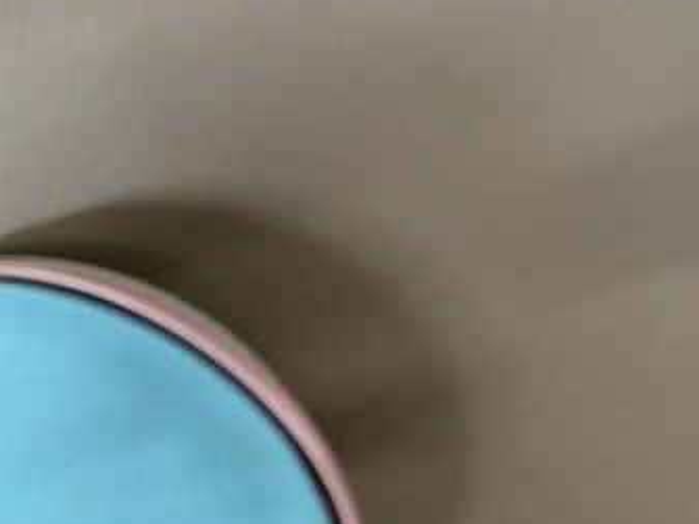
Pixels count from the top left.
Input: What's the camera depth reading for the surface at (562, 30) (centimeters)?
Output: 23.7cm.
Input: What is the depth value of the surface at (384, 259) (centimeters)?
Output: 27.2cm.
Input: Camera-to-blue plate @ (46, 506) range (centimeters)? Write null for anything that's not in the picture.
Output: 30.5cm.
